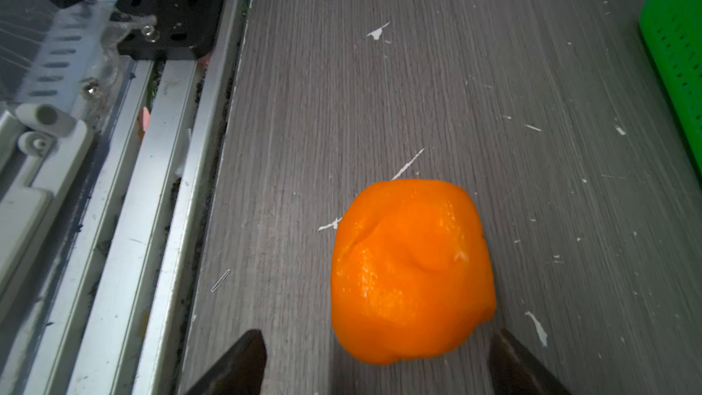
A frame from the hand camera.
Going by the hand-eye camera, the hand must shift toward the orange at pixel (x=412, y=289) up.
